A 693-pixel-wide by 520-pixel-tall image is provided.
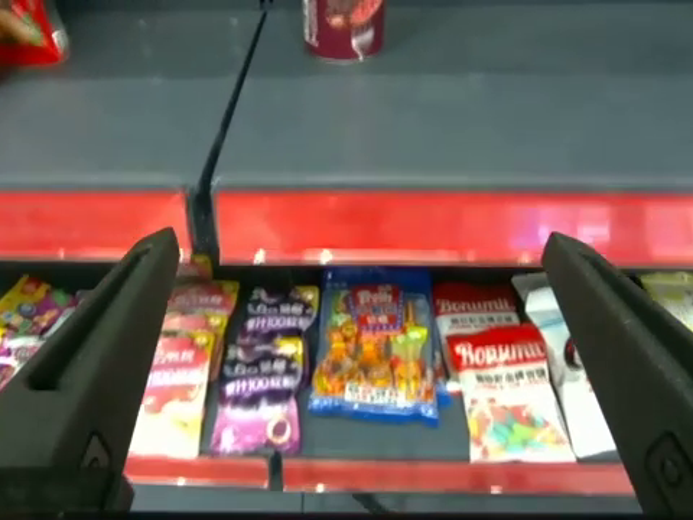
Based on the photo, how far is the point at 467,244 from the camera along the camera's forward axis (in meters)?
0.27

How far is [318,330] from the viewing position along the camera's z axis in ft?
2.14

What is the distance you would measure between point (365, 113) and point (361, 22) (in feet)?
0.28

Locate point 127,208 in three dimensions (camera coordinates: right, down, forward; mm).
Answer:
(-125, -29, 265)

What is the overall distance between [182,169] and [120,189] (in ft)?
0.12

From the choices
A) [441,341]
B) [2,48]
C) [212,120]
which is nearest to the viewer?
[212,120]

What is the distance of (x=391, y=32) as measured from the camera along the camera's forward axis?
41.2 centimetres

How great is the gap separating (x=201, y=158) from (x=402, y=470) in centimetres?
43.4

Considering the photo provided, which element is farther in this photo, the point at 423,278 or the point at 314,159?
the point at 423,278

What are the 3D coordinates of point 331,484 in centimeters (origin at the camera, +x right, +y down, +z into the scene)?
(-1.8, 26.8, 55.4)

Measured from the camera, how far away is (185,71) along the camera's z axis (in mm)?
368

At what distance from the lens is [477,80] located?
0.35 meters

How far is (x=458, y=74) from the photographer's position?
0.36m

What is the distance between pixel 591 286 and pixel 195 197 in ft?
0.70

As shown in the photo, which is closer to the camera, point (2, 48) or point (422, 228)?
point (422, 228)

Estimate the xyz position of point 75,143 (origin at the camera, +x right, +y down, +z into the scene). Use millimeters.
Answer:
(-172, -74, 293)

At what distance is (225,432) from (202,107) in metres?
0.39

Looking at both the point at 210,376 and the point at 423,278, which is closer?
the point at 210,376

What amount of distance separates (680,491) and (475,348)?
0.54 m

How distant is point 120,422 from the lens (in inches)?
3.37

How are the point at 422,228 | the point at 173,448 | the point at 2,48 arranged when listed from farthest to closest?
the point at 173,448
the point at 2,48
the point at 422,228

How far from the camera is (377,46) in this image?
1.240 ft

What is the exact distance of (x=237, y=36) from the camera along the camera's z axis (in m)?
0.41
